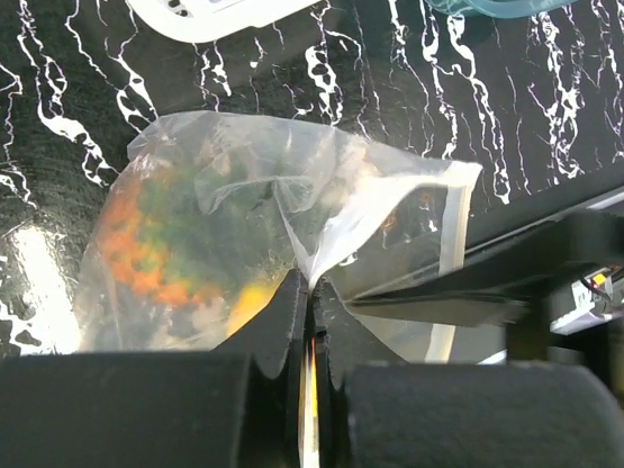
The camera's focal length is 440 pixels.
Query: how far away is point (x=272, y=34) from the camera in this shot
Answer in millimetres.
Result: Depth: 381 mm.
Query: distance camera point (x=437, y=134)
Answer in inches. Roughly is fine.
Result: Point (x=437, y=134) sits about 18 in away.
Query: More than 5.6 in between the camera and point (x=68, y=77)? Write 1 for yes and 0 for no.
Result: 1
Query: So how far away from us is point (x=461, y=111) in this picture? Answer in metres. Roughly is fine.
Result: It's about 0.46 m away.
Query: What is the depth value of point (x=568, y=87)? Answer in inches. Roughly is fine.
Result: Roughly 21 in.
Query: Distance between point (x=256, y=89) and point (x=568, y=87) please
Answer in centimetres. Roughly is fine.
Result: I'd say 39 cm.
